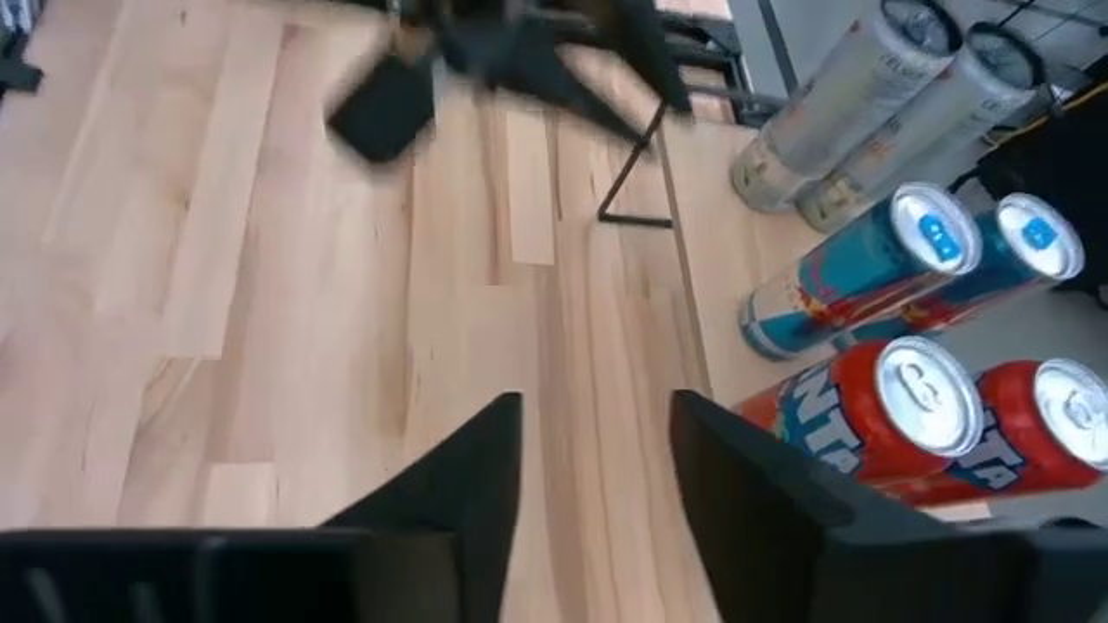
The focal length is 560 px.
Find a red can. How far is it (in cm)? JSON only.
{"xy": [878, 412], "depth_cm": 24.1}
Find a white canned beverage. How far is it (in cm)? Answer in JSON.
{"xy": [991, 80], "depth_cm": 31.3}
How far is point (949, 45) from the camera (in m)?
0.314
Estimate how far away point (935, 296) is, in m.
0.325
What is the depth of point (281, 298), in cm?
45.8
